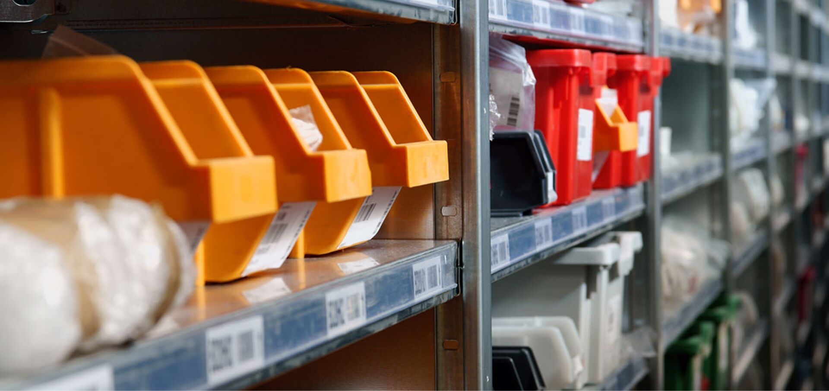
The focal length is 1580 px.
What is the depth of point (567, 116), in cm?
174.5
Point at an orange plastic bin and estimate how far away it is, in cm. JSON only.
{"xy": [212, 144], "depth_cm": 112.4}
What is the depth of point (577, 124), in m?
1.76
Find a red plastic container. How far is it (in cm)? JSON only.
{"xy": [566, 116], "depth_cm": 174.6}
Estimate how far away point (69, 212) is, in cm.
99.6
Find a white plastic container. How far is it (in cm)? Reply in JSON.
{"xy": [577, 295], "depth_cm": 183.5}
